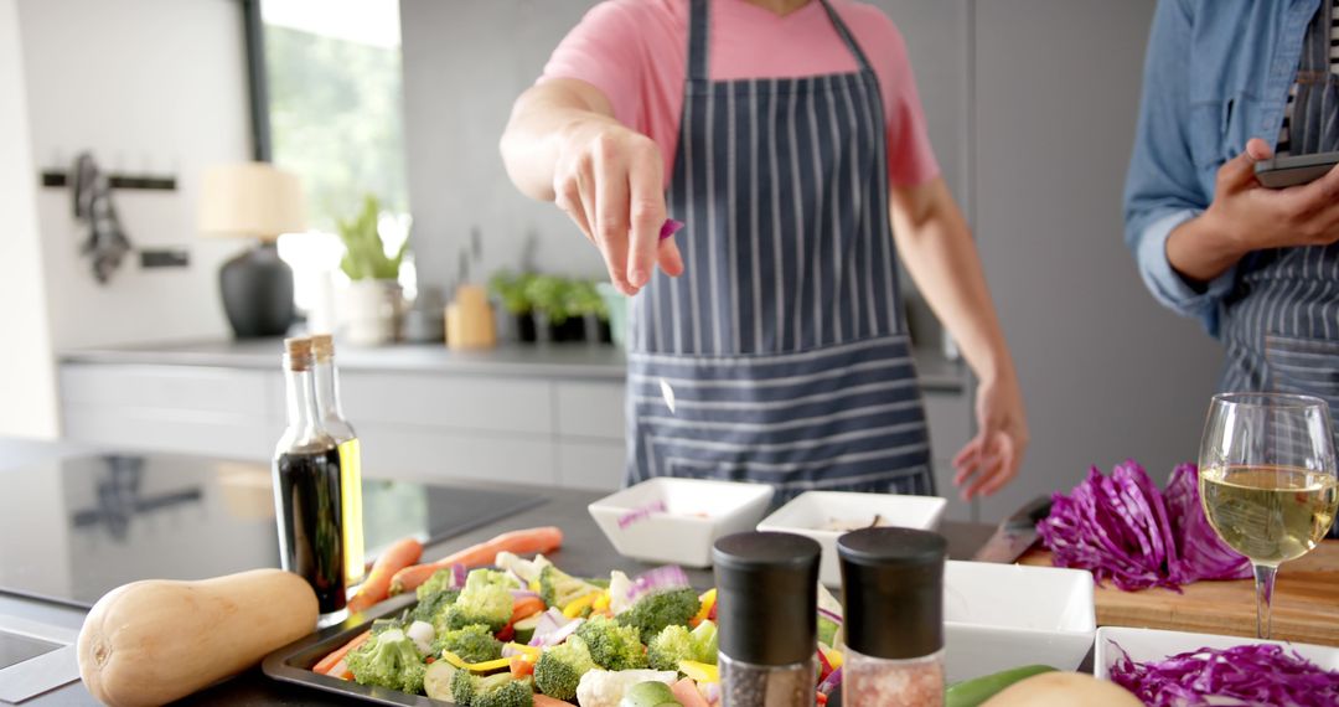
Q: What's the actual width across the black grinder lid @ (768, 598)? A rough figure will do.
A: Somewhere near 6cm.
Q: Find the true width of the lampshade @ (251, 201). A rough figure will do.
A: 24cm or so.
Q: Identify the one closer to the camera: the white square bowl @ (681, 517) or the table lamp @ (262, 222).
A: The white square bowl is closest.
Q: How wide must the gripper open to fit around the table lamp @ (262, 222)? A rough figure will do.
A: I'd estimate 24cm.
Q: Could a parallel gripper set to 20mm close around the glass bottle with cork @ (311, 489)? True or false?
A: False
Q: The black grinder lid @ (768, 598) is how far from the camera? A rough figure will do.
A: It's about 91cm away.
